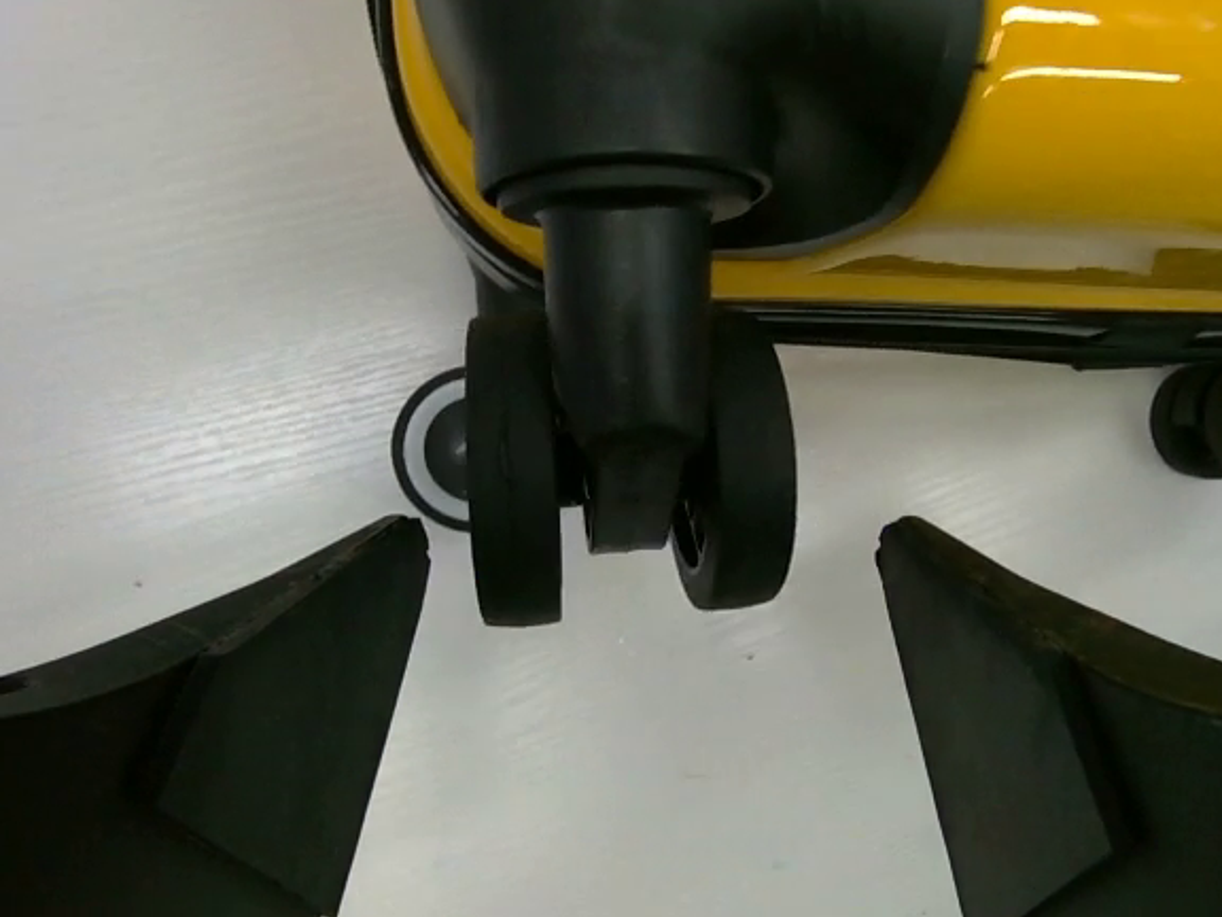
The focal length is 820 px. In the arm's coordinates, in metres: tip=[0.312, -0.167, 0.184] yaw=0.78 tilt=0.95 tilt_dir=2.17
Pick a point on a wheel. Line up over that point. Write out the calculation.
Wheel: pixel (631, 468)
Where the gripper would land: (655, 503)
Offset right in the picture ≈ -0.009 m
Offset up in the picture ≈ 0.007 m
Picture right, in the arm's axes = (cos(yaw), sin(yaw)) = (cos(0.78), sin(0.78)) = (0.711, 0.703)
Picture up, in the arm's axes = (-sin(yaw), cos(yaw)) = (-0.703, 0.711)
Move = offset right × picture right + offset up × picture up = -0.009 × (0.711, 0.703) + 0.007 × (-0.703, 0.711) = (-0.011, -0.001) m
New position = tip + move = (0.312, -0.167) + (-0.011, -0.001) = (0.301, -0.168) m
Length of the move = √((-0.011)² + (-0.001)²) = 0.011 m
Already lined up (within 0.02 m)? 0.011 < 0.02, so yes
